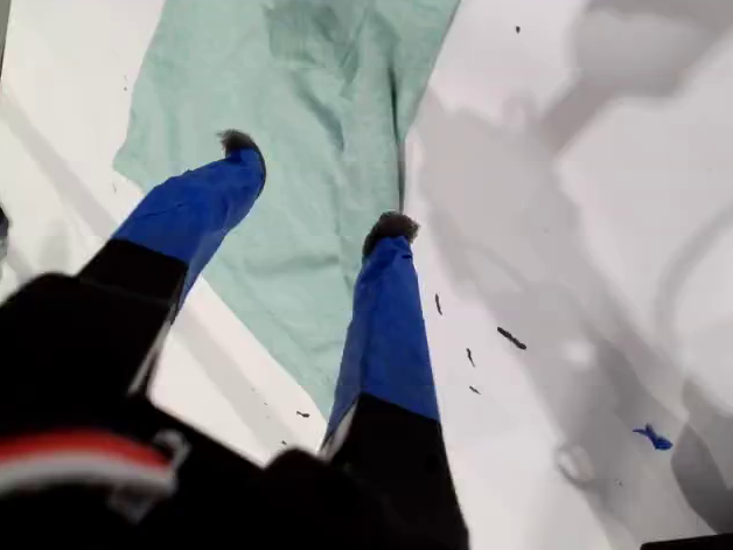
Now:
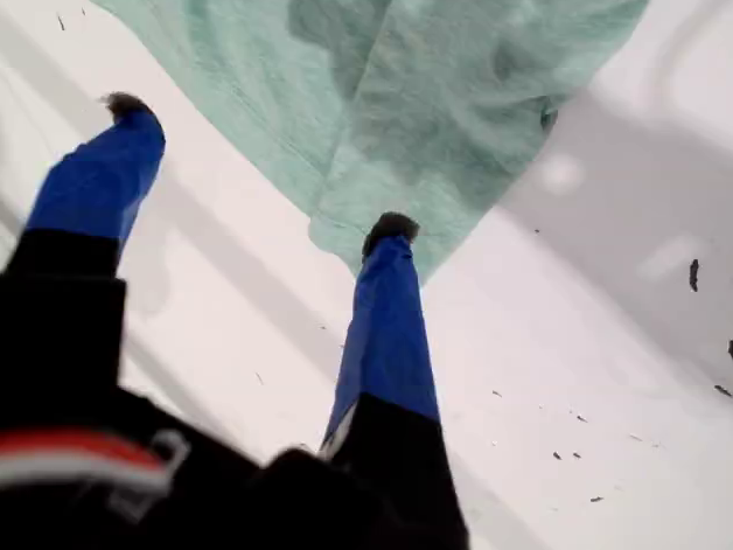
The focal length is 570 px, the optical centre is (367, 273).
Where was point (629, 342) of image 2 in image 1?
[434, 343]
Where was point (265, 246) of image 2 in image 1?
[217, 302]
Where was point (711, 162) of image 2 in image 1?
[448, 208]
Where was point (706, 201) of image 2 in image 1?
[451, 233]
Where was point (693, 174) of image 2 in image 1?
[441, 216]
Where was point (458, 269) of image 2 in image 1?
[331, 300]
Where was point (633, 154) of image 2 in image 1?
[411, 208]
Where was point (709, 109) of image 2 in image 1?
[439, 177]
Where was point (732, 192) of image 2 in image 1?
[461, 225]
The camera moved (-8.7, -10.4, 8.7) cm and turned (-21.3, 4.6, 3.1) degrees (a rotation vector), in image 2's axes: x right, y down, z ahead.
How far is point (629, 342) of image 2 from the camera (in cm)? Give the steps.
Same point in image 1: (434, 343)
Lens distortion: small
Corrected for the turn = (434, 343) rotated by (21.3, -4.6, -3.1) degrees = (386, 125)
Parallax in x = 386 - 629 = -243 px
Pixels from centre = 386 - 367 = 19 px
Depth = (focal length * move right - pixels from centre * move ahead) / parallax = (570 * (-8.7) - 19 * 8.7) / (-243) = (-4959 - 165.3) / (-243) = -5124.3 / (-243) = 21.1 cm
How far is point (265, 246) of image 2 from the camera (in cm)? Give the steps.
Same point in image 1: (217, 302)
Lens distortion: small
Corrected for the turn = (217, 302) rotated by (21.3, -4.6, -3.1) degrees = (153, 92)
Parallax in y = 92 - 246 = -154 px
Pixels from centre = 92 - 273 = -181 px
Depth = (focal length * move down - pixels from centre * move ahead) / parallax = (570 * (-10.4) - (-181) * 8.7) / (-154) = (-5928 - (-1574.7)) / (-154) = -4353.3 / (-154) = 28.3 cm
